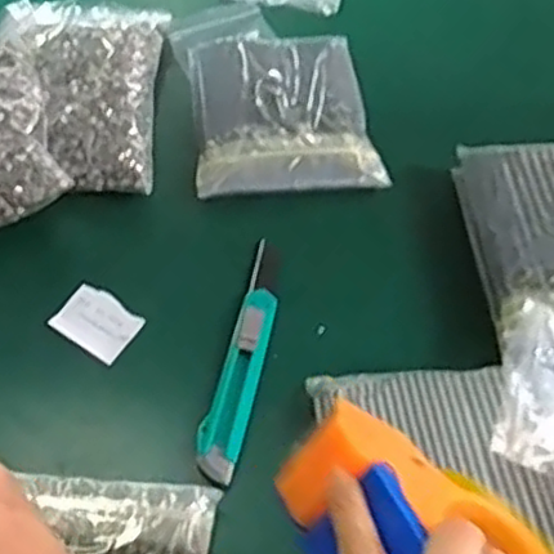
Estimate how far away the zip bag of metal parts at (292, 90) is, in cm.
73.6
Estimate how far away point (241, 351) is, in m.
0.582
